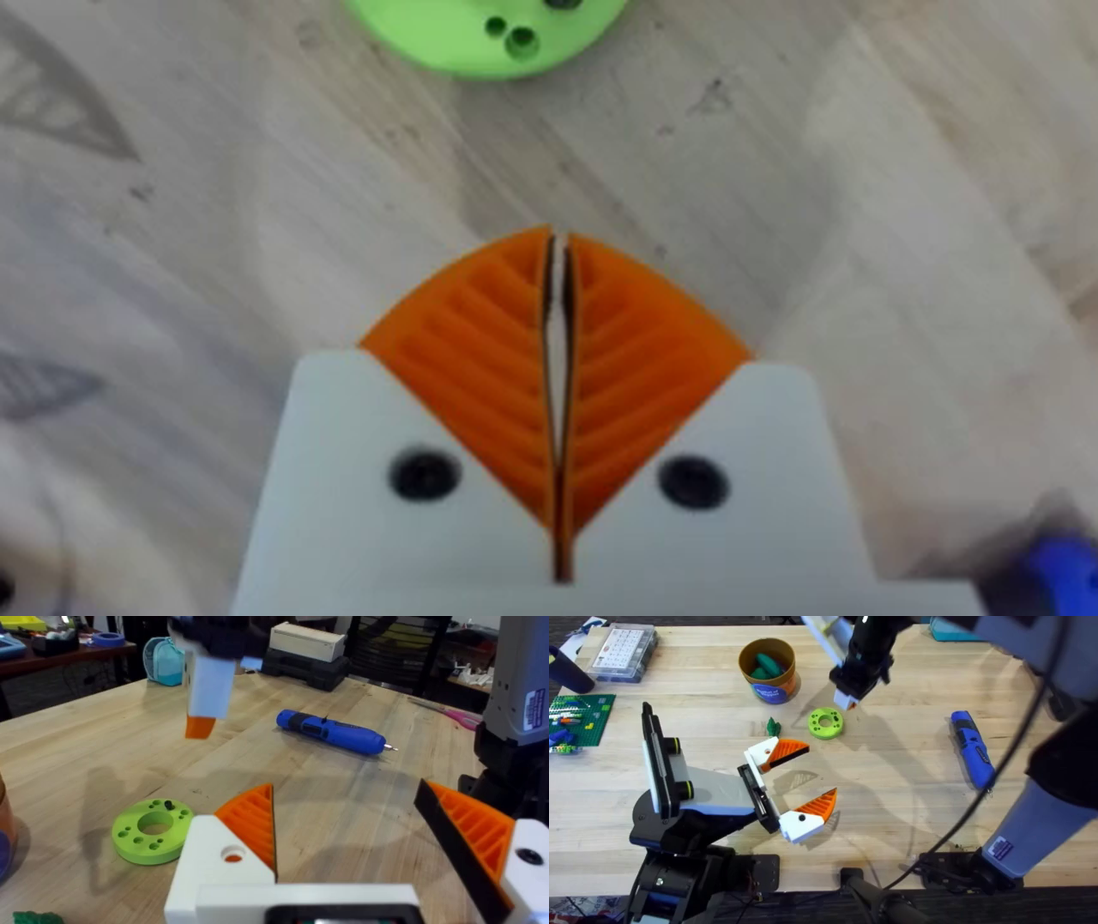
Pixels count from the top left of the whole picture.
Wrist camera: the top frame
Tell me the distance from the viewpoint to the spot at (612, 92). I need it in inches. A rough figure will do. About 11 inches
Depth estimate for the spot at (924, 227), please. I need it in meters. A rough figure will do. About 0.32 meters
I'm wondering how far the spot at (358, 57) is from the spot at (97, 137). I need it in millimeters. About 91 millimeters
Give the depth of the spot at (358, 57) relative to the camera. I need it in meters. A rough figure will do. About 0.28 meters
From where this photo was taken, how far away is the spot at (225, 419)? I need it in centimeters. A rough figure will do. About 36 centimeters
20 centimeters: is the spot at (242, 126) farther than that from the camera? Yes
